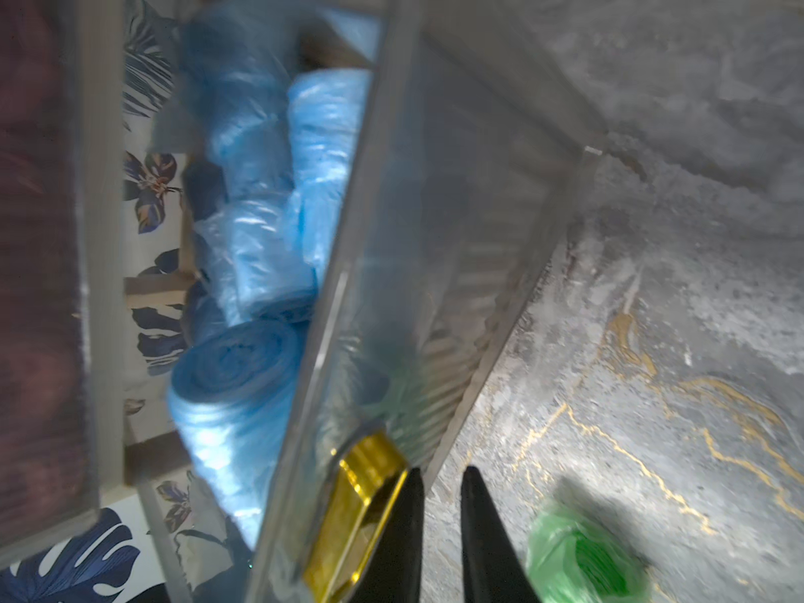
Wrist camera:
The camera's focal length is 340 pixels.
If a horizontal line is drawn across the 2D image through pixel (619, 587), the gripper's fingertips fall above it.
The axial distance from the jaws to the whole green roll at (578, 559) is 28 mm.
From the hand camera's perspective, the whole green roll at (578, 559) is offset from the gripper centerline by 86 mm down.
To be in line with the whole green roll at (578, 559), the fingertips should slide 62 mm to the right.
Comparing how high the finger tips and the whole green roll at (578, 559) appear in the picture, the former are higher.
